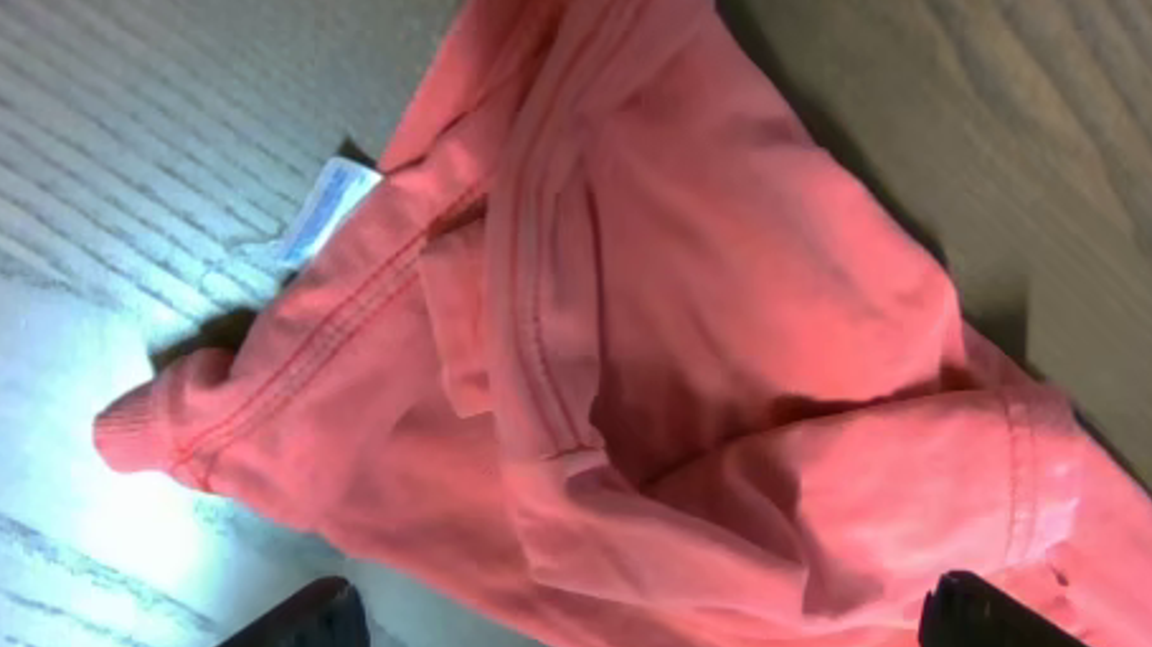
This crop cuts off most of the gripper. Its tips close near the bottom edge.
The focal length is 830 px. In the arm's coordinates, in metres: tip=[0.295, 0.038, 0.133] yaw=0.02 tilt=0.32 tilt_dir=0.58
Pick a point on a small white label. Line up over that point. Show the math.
Small white label: at (328, 204)
Going straight down, the gripper lands at: (510, 328)
Error right in the picture ≈ -0.042 m
Error up in the picture ≈ 0.029 m
Picture right, in the arm's axes = (cos(yaw), sin(yaw)) = (cos(0.02), sin(0.02)) = (1.000, 0.020)
Picture up, in the arm's axes = (-sin(yaw), cos(yaw)) = (-0.020, 1.000)
Move = error right × picture right + error up × picture up = -0.042 × (1.000, 0.020) + 0.029 × (-0.020, 1.000) = (-0.043, 0.028) m
Target = tip + move = (0.295, 0.038) + (-0.043, 0.028) = (0.252, 0.066) m
Distance to move = √((-0.043)² + 0.028²) = 0.051 m
Lined up before moving (within 0.02 m)? 0.051 ≥ 0.02, so no
